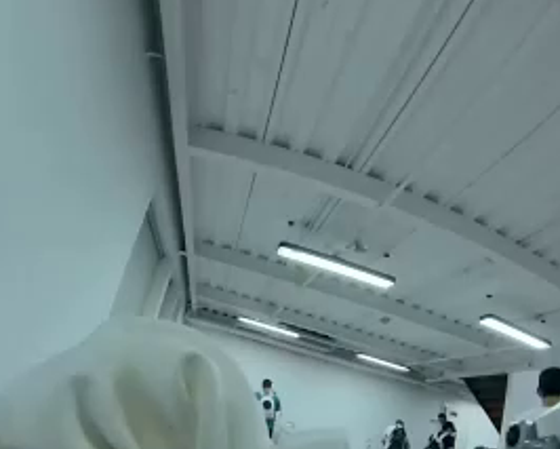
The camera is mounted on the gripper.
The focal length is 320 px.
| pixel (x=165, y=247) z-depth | 3.60 m |
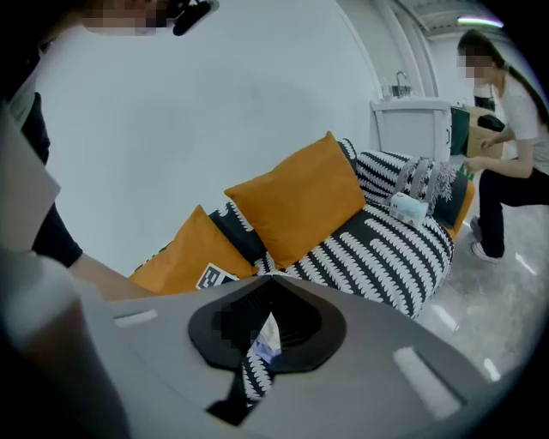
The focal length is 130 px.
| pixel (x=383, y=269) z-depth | 0.33 m |
